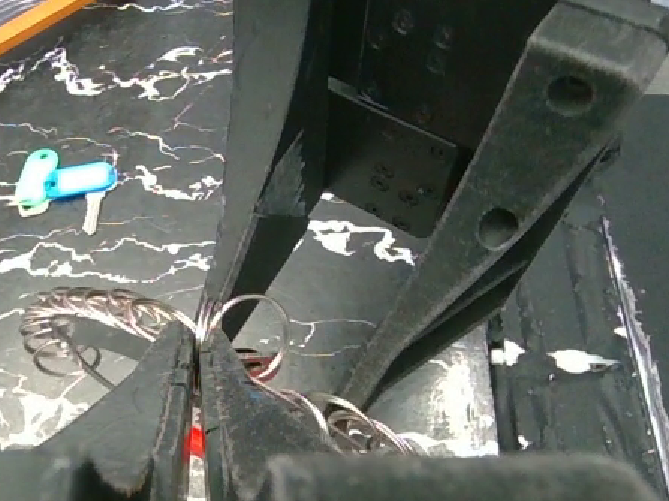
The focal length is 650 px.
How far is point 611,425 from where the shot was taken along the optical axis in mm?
344

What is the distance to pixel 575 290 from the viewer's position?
381 mm

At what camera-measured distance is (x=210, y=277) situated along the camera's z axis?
17.7 cm

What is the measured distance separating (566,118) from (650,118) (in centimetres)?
34.5

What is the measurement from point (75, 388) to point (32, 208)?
0.433 ft

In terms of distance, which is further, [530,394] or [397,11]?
[530,394]

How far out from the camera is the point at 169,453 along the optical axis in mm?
77

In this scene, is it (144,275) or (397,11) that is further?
(144,275)

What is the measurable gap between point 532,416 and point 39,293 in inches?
10.96

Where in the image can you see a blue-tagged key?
(66, 181)

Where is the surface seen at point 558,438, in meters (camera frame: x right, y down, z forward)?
(0.107, 0.092, 0.340)

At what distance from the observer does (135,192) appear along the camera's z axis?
40.5cm

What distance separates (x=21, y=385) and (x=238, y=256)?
23.3cm

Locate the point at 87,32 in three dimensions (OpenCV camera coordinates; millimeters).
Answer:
(-193, -172, 483)

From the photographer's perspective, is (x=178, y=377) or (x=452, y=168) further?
(x=452, y=168)

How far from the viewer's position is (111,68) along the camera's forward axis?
46.2 cm

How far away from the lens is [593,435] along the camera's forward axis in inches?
13.44

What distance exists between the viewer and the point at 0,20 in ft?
1.581
